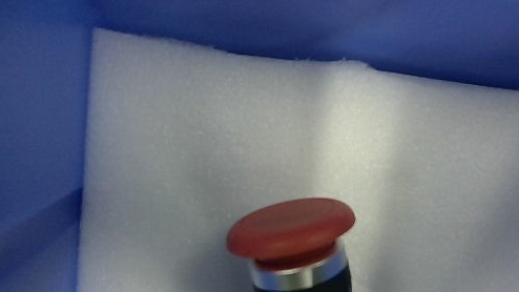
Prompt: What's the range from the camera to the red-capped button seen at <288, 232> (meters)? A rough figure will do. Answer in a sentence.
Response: From where the picture was taken, the red-capped button seen at <288, 232> is about 0.14 m away.

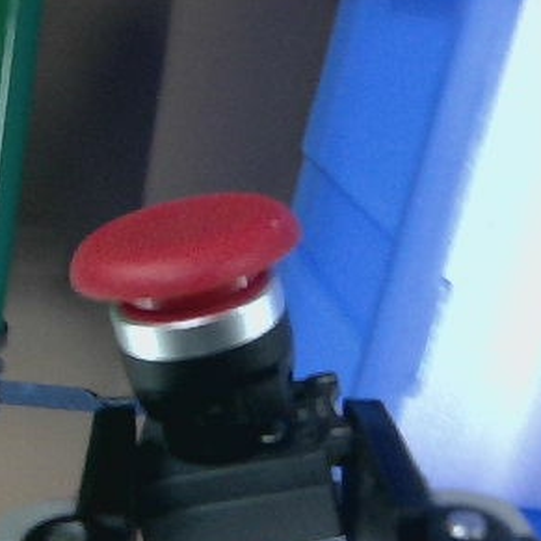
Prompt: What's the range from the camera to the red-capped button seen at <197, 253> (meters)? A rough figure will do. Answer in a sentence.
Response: From where the picture was taken, the red-capped button seen at <197, 253> is about 0.14 m away.

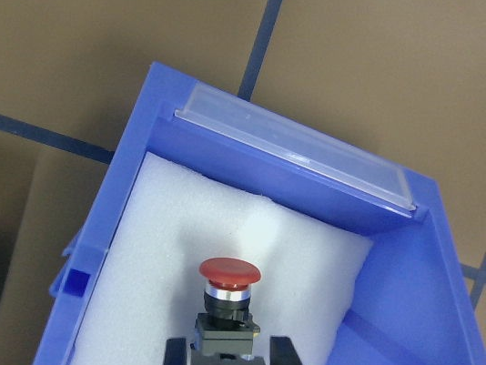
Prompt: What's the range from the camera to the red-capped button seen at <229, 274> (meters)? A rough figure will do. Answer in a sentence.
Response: From where the picture was taken, the red-capped button seen at <229, 274> is about 0.25 m away.

